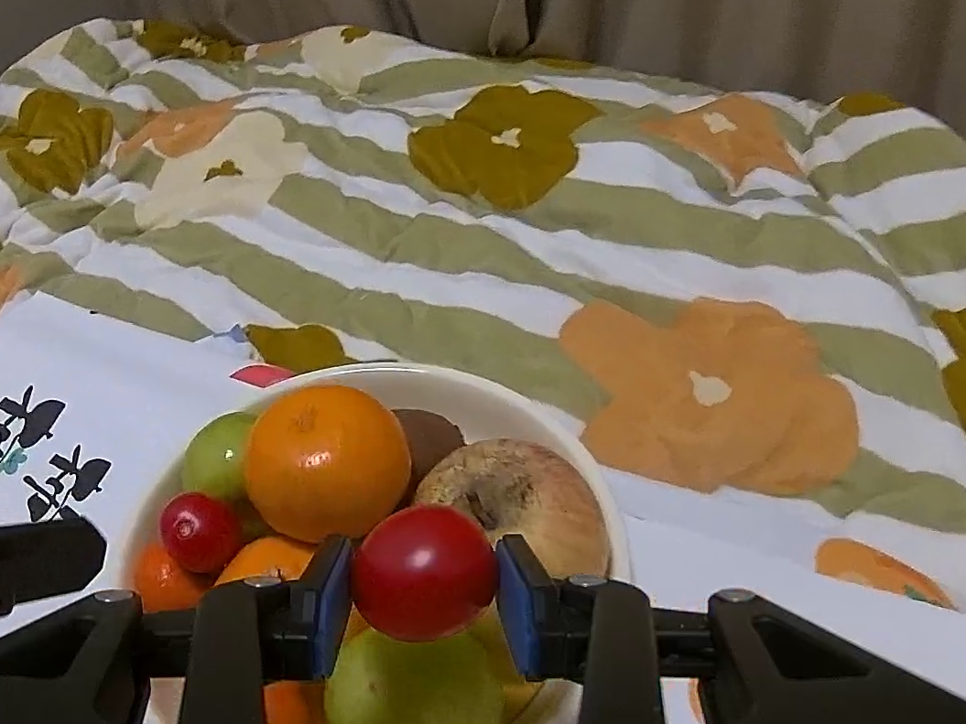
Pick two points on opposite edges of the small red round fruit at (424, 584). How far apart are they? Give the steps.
Physical size ≈ 2.8 cm
Edge pixels: (424, 505), (424, 641)
Size in pixels = 641 - 505 = 136 px
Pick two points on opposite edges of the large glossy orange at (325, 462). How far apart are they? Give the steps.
Physical size ≈ 5.8 cm
Edge pixels: (245, 474), (408, 451)
Size in pixels = √((408 - 245)² + (474 - 451)²) = 165 px
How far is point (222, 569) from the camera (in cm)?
23.3
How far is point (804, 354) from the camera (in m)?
0.549
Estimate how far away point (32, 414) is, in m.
0.365
